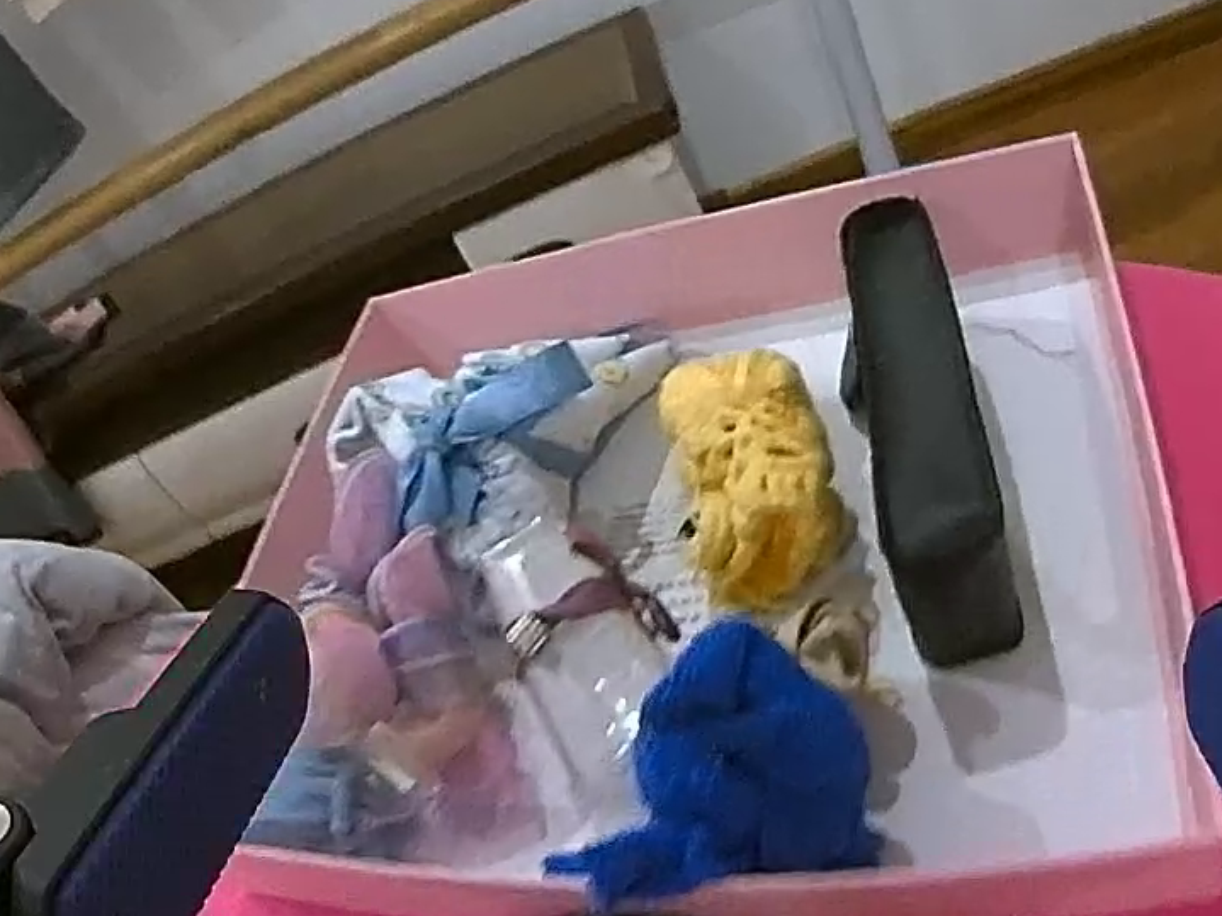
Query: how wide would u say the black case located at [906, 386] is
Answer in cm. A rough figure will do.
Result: 3 centimeters
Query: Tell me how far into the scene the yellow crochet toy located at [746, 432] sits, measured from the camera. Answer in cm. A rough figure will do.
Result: 29 centimeters
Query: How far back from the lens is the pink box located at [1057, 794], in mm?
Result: 226 millimeters
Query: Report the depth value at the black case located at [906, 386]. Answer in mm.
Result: 271 millimeters
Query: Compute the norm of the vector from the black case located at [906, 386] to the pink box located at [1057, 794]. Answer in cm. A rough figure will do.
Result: 11 centimeters
